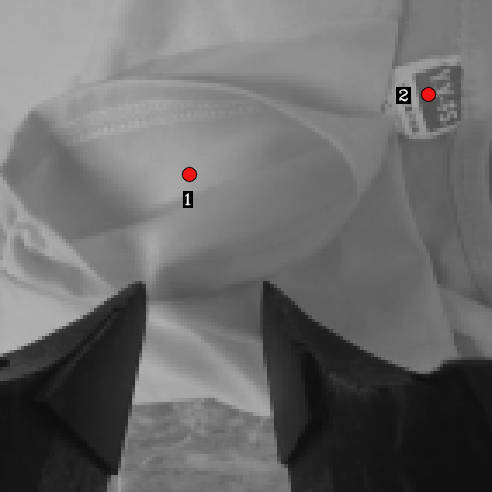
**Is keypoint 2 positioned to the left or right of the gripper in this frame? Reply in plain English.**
Relative to my fingers, keypoint 2 is on my right.

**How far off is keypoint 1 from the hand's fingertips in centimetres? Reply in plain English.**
Keypoint 1 is located 5 cm from the end effector's fingertips.

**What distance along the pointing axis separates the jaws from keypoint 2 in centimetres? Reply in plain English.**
For the fingertips to be even with keypoint 2, the arm must advance 5 cm.

